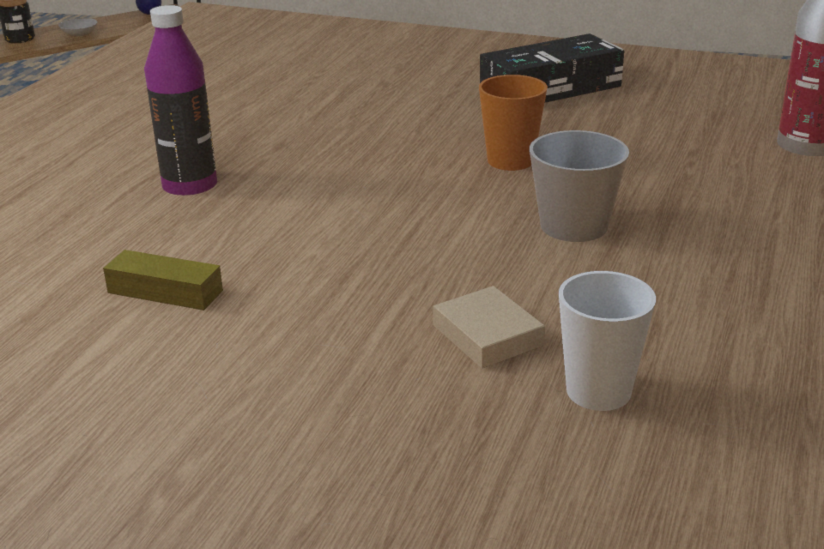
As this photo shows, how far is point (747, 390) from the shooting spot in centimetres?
80.1

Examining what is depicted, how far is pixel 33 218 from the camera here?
3.505ft

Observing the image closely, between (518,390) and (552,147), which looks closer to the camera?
(518,390)

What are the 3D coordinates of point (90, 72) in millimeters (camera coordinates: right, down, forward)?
(-431, -271, 1437)

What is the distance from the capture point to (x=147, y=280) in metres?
0.92

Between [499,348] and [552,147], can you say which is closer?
[499,348]

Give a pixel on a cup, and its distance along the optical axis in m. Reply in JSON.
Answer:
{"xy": [577, 191], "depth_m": 0.968}

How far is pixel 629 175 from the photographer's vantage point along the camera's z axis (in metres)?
1.13

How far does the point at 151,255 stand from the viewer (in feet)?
3.10

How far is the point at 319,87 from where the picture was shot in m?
1.37

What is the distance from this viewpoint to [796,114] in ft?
3.77

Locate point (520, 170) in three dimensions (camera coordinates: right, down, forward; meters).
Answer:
(0.116, -0.111, 1.144)

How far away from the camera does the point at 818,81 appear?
1120 mm

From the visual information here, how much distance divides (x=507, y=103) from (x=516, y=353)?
0.35m

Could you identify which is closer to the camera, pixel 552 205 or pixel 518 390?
pixel 518 390

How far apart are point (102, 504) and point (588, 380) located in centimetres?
34.5

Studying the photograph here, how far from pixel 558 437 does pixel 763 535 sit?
0.15 meters

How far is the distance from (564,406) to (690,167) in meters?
0.45
